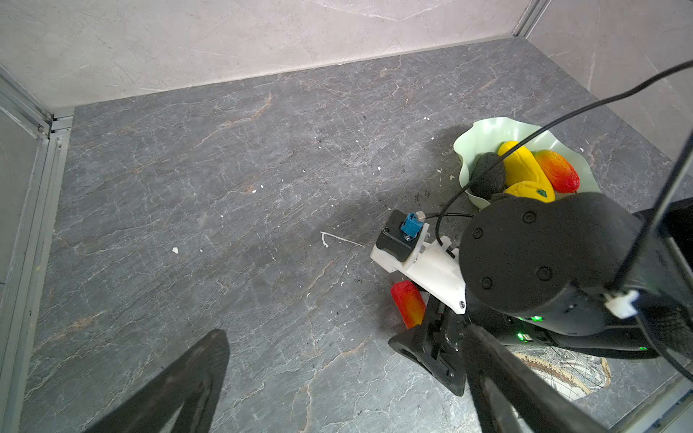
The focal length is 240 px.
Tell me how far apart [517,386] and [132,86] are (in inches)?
25.67

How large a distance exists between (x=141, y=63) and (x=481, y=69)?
74.2 cm

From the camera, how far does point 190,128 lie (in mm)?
440

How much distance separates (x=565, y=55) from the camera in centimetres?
64.1

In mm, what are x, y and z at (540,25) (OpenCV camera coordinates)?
(536, -472, 667)

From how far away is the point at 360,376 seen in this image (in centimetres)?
28.4

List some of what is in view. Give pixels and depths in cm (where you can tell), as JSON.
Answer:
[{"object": "round yellow fruit", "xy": [531, 189]}, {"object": "fruit bowl", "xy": [484, 131], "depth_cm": 43.6}, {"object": "long yellow fruit", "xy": [521, 165], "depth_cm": 39.5}, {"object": "black oval fruit", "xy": [487, 176], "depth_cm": 39.9}, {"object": "loose red-orange fruit", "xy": [409, 309], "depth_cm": 29.6}]

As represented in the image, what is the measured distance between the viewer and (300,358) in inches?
11.31

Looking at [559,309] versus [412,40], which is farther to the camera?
[412,40]

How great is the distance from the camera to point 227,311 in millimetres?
304

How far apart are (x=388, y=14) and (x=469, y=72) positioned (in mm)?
237

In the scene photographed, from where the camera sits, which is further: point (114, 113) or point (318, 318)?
point (114, 113)

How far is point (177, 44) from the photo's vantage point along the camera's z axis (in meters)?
0.44

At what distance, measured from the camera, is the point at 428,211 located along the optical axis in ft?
1.31

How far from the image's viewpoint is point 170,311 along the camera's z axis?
299 mm

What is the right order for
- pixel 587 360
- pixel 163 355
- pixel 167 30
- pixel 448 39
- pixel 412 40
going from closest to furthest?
pixel 163 355, pixel 587 360, pixel 167 30, pixel 412 40, pixel 448 39

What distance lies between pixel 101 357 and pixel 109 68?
0.44 meters

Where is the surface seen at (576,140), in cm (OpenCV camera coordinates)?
(49.4, -13.6, 51.8)
